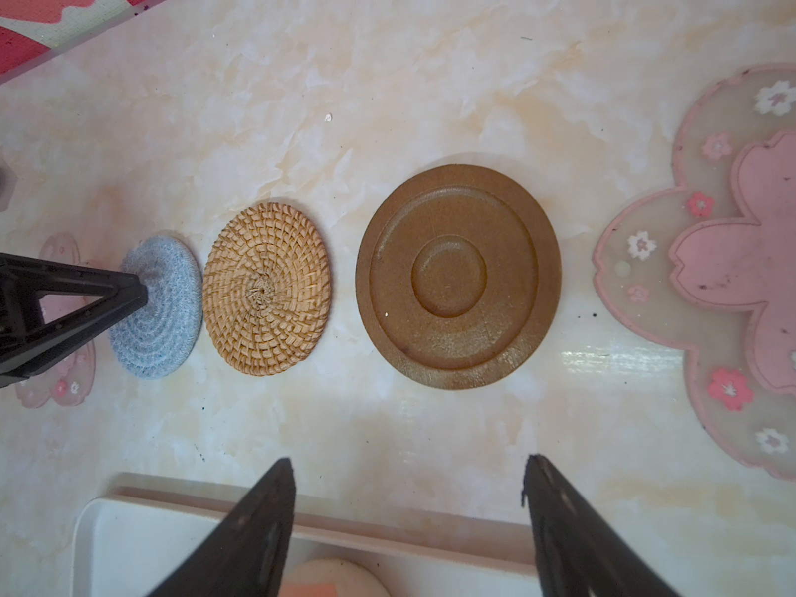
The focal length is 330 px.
(1) how far from the brown coaster at (459, 253) are the gripper tips right now
Round it.
Solution: About 11 centimetres
(2) Up-down offset from the TCP line to the pink flower coaster at (747, 251), per the wrist camera? Round it.
Solution: Up: 4 centimetres
(3) Is the woven rattan coaster at (266, 282) left or right of the gripper, and by how much? Round it.
Solution: Left: 9 centimetres
(4) Tell me the along-axis distance from the gripper's tips to the woven rattan coaster at (266, 282). Round it.
Solution: About 14 centimetres
(5) Identify whether the pink flower coaster at (747, 251) is left or right of the gripper in the image.
Solution: Right
